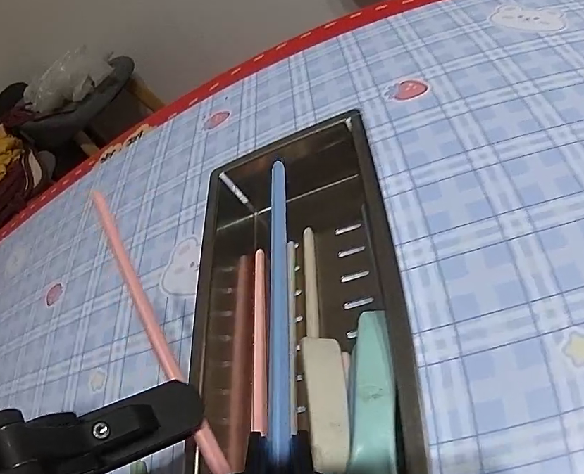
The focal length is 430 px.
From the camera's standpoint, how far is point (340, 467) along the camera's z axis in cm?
13.2

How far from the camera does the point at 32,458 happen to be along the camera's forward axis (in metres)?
0.078

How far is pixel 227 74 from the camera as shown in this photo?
45.4cm

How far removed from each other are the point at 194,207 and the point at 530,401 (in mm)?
261

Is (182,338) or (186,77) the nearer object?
(182,338)

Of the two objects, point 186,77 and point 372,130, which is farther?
point 186,77

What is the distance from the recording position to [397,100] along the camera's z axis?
0.288 m

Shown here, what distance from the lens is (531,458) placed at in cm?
12.8

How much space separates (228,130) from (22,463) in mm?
328

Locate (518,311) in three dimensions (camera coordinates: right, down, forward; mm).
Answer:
(97, 27, 165)

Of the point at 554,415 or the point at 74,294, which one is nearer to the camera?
the point at 554,415

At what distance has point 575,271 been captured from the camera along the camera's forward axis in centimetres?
16.2

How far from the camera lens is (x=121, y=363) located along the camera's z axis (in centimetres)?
26.3

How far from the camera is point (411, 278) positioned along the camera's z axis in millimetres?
201

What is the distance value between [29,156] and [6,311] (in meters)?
0.580

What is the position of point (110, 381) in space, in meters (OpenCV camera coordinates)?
(-0.122, 0.093, 0.259)

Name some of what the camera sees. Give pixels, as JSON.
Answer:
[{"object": "blue chopstick", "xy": [278, 301]}]

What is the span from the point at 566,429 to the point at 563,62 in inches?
9.47
